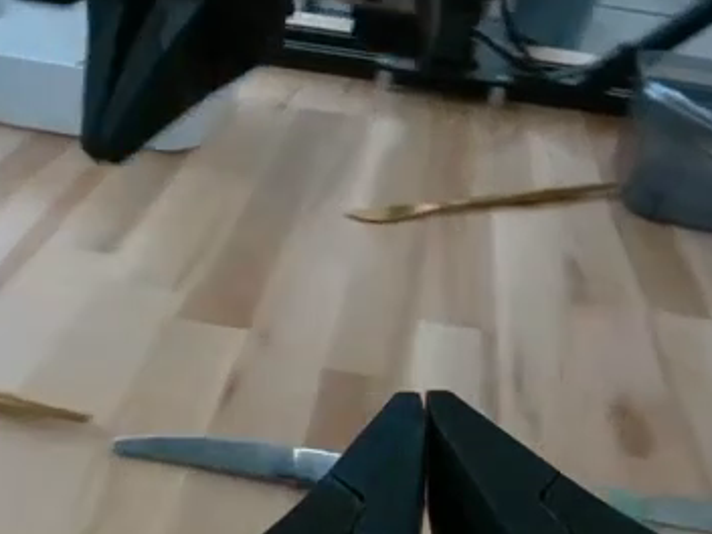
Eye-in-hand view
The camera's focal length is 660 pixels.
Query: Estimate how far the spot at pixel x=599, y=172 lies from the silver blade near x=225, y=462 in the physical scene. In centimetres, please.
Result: 39.5 centimetres
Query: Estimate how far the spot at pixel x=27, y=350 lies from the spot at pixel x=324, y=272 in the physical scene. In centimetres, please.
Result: 16.3 centimetres
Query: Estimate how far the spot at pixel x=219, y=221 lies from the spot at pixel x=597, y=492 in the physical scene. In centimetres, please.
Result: 27.4 centimetres
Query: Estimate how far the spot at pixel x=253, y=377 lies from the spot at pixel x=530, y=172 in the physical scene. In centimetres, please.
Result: 30.6 centimetres
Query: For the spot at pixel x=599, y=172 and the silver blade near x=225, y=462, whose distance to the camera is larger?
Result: the spot at pixel x=599, y=172
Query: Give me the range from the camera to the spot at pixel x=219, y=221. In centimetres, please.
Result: 42.5 centimetres
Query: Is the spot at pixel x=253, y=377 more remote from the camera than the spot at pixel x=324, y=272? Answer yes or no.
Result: no
